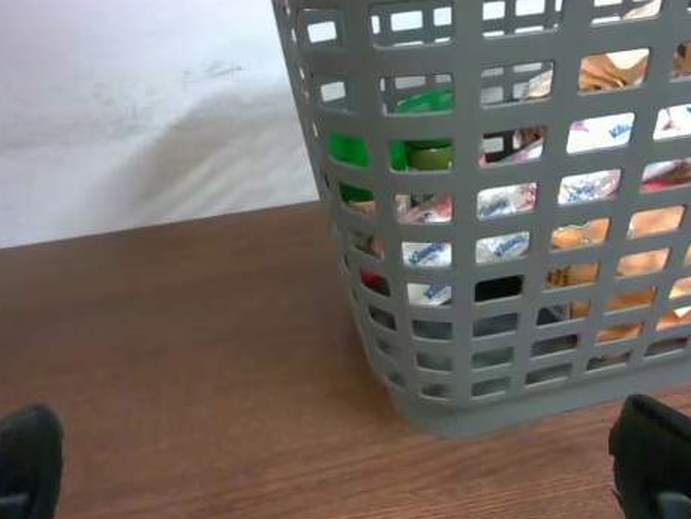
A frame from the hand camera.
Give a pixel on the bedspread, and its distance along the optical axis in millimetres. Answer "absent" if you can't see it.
absent
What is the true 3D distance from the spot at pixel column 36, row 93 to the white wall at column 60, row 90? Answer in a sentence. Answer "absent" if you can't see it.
distance from the spot at pixel column 36, row 93 to the white wall at column 60, row 90 is roughly 26 mm
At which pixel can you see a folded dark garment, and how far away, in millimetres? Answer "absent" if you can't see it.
absent
